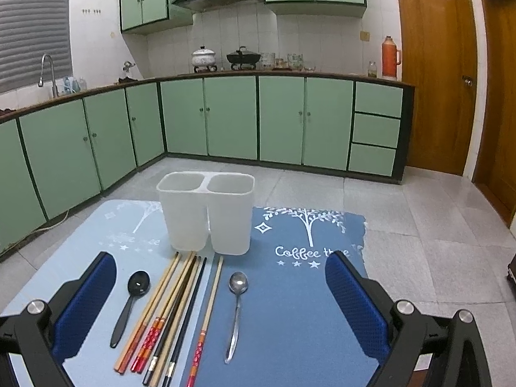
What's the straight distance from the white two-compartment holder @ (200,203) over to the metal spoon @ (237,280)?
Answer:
about 12.8 cm
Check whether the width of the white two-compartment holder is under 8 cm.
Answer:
nope
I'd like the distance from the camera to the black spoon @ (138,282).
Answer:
about 35.1 cm
